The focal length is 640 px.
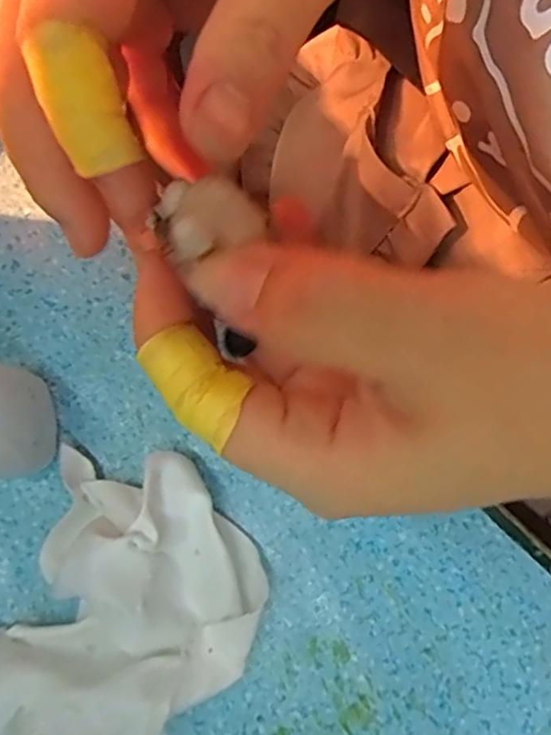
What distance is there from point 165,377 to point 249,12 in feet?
0.267

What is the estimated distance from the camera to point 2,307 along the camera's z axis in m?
0.226

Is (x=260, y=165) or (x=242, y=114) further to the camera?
(x=260, y=165)

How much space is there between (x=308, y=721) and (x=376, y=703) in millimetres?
22

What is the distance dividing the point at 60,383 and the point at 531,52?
7.00 inches

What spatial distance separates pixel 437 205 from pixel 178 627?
224mm

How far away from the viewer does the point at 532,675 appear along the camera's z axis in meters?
0.205

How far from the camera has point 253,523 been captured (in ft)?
0.701

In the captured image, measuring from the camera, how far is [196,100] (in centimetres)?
13.3

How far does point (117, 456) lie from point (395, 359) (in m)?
0.125

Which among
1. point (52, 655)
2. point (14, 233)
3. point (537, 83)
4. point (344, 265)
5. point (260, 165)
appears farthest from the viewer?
point (260, 165)

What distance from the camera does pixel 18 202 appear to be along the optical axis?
0.233m

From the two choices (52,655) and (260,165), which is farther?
(260,165)

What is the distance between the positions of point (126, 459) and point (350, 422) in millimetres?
104

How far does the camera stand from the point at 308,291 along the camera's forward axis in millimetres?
119

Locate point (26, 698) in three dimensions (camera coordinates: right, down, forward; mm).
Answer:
(-72, 95, 186)

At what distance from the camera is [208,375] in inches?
5.82

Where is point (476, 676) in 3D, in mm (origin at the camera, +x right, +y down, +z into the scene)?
(64, 98, 205)

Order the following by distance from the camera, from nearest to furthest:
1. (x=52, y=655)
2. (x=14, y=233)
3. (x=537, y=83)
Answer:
(x=537, y=83), (x=52, y=655), (x=14, y=233)

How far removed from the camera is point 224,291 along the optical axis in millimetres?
134

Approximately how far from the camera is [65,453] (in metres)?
0.209

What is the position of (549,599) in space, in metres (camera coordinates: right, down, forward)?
(0.089, 0.075, 0.208)

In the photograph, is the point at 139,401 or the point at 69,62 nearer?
the point at 69,62
